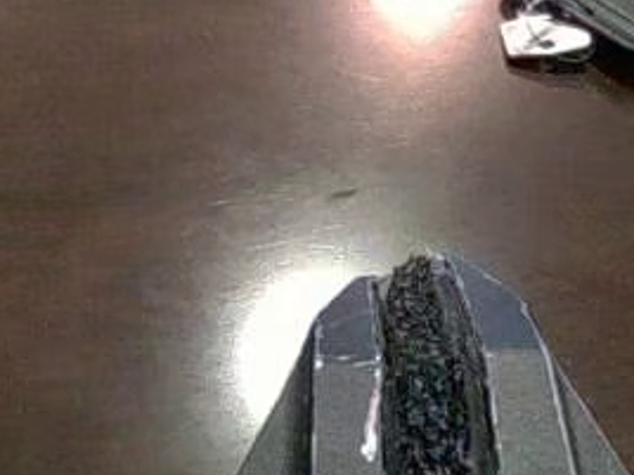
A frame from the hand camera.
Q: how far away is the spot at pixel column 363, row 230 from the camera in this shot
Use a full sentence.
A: The spot at pixel column 363, row 230 has a depth from the camera of 10.0 inches.
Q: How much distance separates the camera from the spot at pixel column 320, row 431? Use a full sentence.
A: From the lens, the spot at pixel column 320, row 431 is about 3.1 inches away.
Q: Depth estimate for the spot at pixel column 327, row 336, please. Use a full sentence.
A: Measured from the camera, the spot at pixel column 327, row 336 is 3.5 inches away.
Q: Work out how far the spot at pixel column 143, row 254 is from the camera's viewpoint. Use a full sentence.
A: Judging by eye, the spot at pixel column 143, row 254 is 9.7 inches from the camera.
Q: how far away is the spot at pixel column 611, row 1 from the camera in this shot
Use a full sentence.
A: Judging by eye, the spot at pixel column 611, row 1 is 12.5 inches from the camera.
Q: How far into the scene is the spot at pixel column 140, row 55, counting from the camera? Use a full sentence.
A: The camera sees the spot at pixel column 140, row 55 at a depth of 12.0 inches.
